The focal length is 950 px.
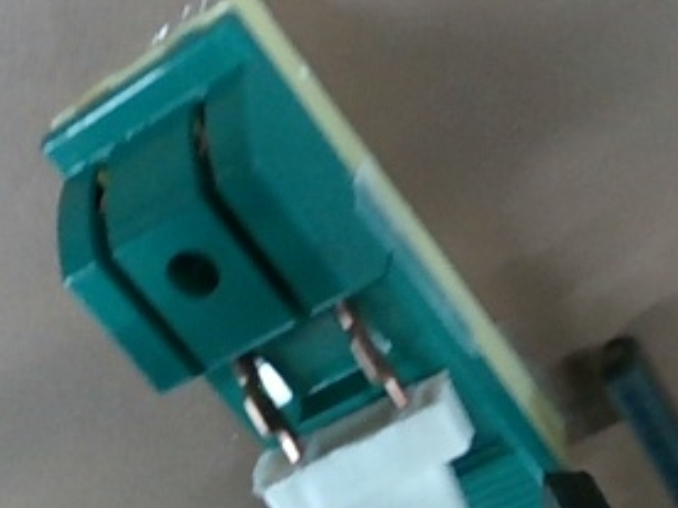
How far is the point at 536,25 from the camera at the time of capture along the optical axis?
0.172 m

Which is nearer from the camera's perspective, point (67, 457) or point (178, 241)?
point (178, 241)

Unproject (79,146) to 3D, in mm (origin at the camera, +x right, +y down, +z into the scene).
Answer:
(-46, -19, 167)

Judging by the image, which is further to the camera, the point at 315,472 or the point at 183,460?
the point at 183,460

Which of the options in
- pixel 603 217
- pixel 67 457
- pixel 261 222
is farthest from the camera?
pixel 67 457

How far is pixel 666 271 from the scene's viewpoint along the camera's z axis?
0.194 meters

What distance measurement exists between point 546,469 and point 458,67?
80 mm

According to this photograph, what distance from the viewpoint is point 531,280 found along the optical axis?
198 millimetres

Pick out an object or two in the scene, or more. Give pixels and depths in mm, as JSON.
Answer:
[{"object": "switch", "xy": [273, 241], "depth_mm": 146}]

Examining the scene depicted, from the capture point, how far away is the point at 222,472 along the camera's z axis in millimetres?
231

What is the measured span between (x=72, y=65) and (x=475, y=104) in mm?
79

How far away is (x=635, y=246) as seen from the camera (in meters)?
0.192

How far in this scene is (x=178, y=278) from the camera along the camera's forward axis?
0.149 meters

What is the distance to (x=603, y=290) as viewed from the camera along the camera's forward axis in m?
0.198

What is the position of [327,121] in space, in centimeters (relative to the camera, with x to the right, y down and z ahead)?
(-0.2, -2.5, 17.7)

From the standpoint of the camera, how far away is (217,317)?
151 mm

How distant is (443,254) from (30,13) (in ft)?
0.311

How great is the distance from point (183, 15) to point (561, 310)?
9.8cm
